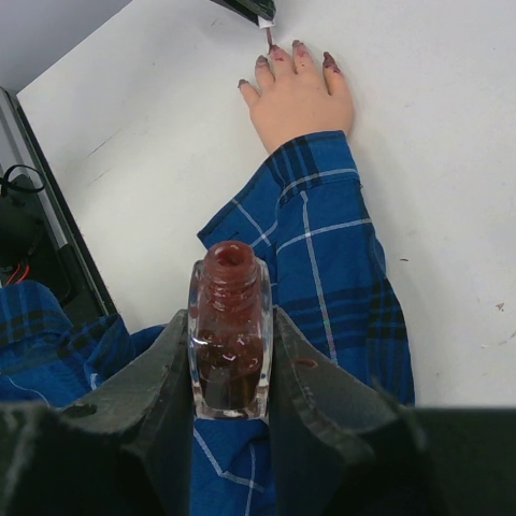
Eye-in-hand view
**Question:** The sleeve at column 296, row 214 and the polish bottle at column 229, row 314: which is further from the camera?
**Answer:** sleeve

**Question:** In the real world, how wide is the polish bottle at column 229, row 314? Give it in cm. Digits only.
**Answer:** 2.1

